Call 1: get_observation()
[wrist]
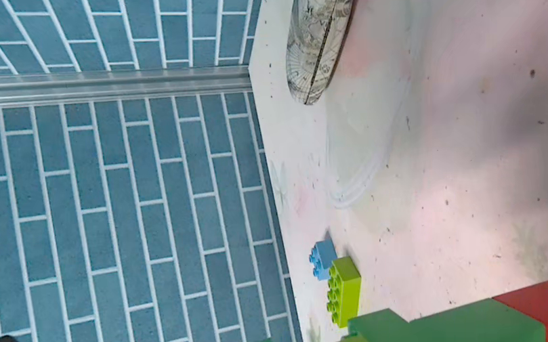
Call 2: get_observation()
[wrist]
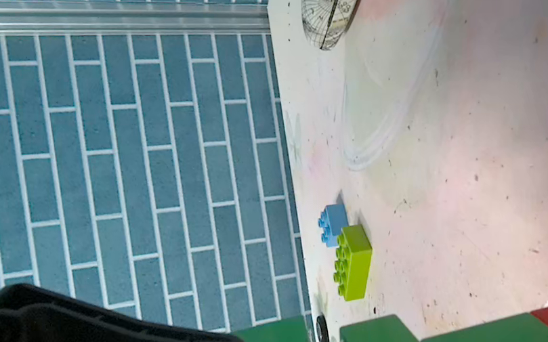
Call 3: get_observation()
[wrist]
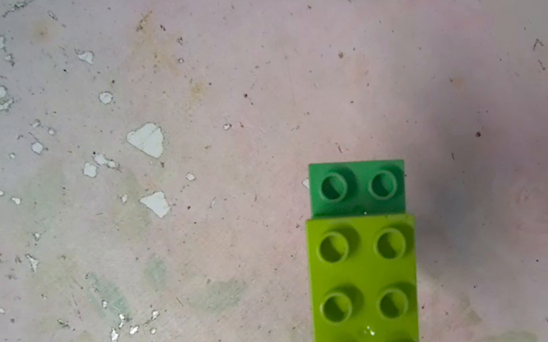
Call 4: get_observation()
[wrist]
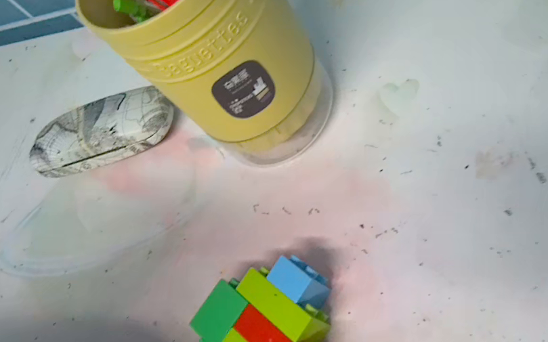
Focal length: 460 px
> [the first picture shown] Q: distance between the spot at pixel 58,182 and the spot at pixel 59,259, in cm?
Straight line: 11.9 centimetres.
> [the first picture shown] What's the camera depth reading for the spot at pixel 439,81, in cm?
Close to 26.6 centimetres.
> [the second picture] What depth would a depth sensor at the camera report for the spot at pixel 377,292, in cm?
39.0 centimetres, roughly.
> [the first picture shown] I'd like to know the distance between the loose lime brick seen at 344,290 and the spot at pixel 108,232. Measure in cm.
Somewhere around 51.5 centimetres.
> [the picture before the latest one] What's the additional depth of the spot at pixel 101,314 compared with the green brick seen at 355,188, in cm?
Close to 15.1 centimetres.
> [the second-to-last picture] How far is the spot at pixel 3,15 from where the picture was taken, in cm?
I'd say 31.9 centimetres.
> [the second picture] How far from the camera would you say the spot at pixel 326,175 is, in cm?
That's 53.2 centimetres.
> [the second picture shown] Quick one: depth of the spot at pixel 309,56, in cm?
56.0 centimetres or so.
